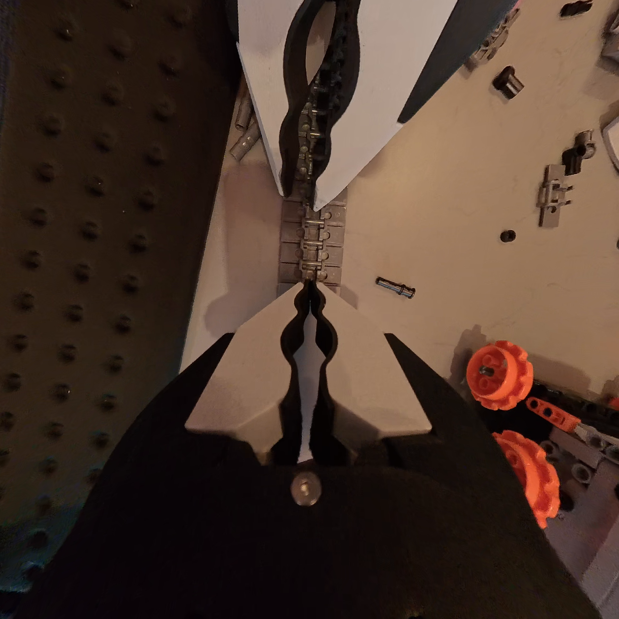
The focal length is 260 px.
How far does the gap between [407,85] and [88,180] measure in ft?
0.482

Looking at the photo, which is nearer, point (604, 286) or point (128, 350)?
point (128, 350)

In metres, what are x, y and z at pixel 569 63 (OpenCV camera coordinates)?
(0.160, -0.152, 0.161)

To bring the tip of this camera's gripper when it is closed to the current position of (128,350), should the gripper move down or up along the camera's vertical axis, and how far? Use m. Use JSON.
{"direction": "down", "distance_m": 0.037}

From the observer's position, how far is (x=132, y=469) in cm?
5.6

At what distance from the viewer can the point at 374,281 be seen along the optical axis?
0.166 metres

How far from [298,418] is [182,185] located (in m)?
0.150

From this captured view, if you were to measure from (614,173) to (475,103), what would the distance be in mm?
106

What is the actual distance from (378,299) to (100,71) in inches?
7.23

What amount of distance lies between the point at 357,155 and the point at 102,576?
13.5 centimetres

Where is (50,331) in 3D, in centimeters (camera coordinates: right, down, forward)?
(-13.3, 1.1, 13.3)

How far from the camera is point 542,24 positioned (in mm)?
157

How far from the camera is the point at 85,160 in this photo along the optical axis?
0.414ft

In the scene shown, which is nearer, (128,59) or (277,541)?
(277,541)

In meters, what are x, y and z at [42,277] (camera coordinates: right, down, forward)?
(-0.134, -0.016, 0.130)

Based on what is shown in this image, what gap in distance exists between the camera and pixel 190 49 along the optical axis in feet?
0.410

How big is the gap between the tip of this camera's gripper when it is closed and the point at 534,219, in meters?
0.154

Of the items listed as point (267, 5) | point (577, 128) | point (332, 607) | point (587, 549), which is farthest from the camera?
point (577, 128)

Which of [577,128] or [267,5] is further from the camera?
[577,128]

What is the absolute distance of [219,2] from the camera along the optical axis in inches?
4.94

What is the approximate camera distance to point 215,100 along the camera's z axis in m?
0.133

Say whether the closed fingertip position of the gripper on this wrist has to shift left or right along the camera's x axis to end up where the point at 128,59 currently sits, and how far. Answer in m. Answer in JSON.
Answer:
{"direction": "left", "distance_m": 0.086}

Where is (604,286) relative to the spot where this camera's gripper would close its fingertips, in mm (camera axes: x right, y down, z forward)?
(203, -1, 26)

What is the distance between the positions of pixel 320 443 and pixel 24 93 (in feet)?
0.796

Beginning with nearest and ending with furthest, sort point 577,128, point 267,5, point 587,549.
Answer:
point 267,5 < point 587,549 < point 577,128

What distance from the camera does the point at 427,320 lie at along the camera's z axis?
0.171 m

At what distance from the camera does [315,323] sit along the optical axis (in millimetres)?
165
